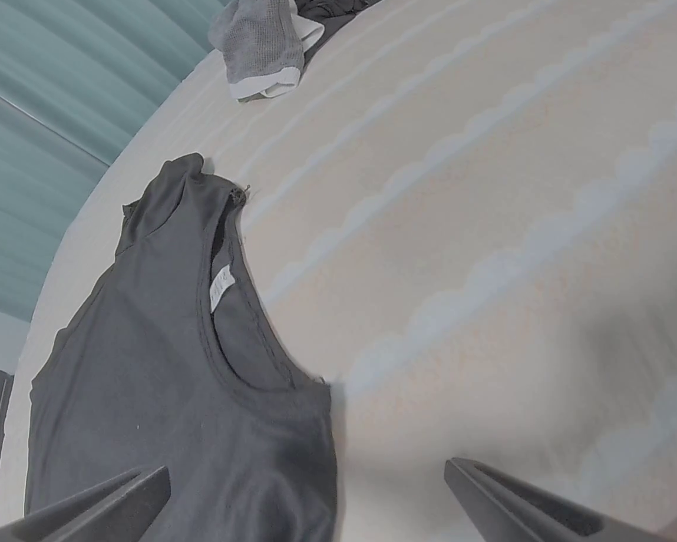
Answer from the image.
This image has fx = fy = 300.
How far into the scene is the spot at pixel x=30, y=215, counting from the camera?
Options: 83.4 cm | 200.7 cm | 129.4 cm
129.4 cm
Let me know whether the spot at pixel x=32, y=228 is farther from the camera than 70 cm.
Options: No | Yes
Yes
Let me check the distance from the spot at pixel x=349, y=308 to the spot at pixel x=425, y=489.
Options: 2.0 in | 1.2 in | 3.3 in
3.3 in
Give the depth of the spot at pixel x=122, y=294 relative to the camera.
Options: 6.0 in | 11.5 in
11.5 in
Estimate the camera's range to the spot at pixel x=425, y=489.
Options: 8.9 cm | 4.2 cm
8.9 cm
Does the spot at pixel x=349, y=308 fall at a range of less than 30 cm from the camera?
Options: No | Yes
Yes
